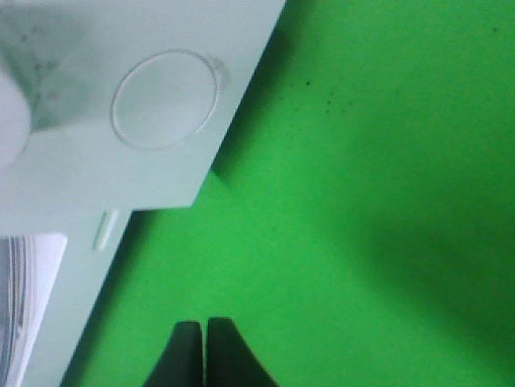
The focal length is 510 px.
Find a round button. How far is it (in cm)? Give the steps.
Location: (165, 101)
Edges: (112, 121), (215, 80)
Apparent size = sqrt((215 - 112)^2 + (121 - 80)^2) = 111 px
Actual size: about 3.0 cm
Distance from the camera = focal length * actual size / apparent size = 510 * 3.0 / 111 = 13.8 cm
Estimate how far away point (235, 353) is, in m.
0.099
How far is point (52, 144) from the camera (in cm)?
13.3
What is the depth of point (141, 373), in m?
0.265
